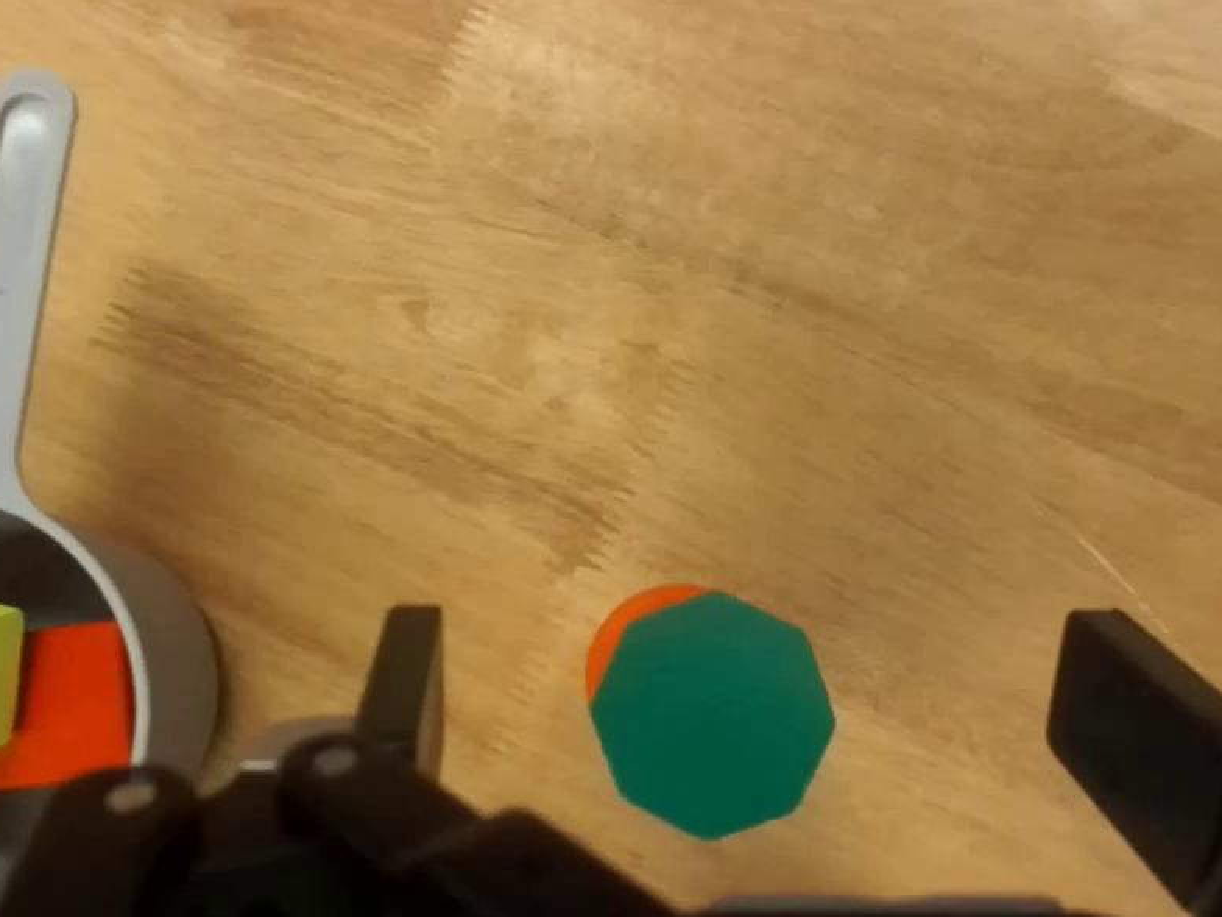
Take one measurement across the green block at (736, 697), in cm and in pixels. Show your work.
Actual size ≈ 3.7 cm
Endpoints: (599, 741), (820, 671)
Size in the image = √((820 - 599)² + (741 - 671)²) = 232 px
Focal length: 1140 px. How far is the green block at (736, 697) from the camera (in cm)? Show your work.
Distance from the camera = focal length · actual size / size in the image = 1140 · 3.7 / 232 = 18.2 cm
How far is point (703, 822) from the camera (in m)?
0.184
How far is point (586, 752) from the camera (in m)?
0.265
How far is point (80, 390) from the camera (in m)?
0.281
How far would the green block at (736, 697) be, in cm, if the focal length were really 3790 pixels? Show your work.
Distance from the camera = focal length · actual size / size in the image = 3790 · 3.7 / 232 = 60.4 cm
